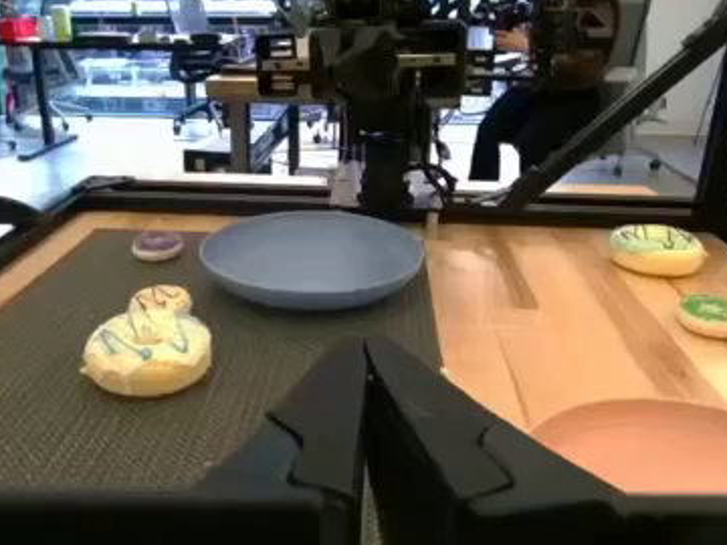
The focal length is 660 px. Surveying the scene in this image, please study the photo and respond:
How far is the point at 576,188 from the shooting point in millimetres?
875

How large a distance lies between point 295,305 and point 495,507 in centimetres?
46.5

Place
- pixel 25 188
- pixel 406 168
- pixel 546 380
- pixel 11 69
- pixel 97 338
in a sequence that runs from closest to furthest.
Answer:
1. pixel 97 338
2. pixel 546 380
3. pixel 406 168
4. pixel 25 188
5. pixel 11 69

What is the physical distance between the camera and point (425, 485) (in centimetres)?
7.1

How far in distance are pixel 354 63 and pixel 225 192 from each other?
0.366 meters

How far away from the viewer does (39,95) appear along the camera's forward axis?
14.751ft

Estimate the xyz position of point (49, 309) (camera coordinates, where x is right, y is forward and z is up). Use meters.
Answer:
(-0.260, 0.522, -0.031)

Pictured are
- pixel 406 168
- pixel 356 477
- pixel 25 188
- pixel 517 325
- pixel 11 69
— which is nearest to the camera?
pixel 356 477

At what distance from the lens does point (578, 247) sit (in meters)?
0.716

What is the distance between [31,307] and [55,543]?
0.556 metres

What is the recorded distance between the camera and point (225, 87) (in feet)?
7.020

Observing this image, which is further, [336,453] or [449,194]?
[449,194]

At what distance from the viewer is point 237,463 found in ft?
0.214

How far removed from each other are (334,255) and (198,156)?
2.487m

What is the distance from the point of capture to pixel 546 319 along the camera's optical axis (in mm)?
549

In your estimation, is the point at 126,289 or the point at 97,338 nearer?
the point at 97,338

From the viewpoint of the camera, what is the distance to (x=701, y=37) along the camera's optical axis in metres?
0.696

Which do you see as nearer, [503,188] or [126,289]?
[126,289]

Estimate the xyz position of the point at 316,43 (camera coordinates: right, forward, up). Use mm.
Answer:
(-42, 561, 199)

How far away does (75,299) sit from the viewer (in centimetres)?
54.5

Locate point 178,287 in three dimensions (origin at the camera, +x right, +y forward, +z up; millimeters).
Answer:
(-166, 575, -13)

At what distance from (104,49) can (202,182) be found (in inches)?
149.52

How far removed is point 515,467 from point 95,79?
5.048 meters
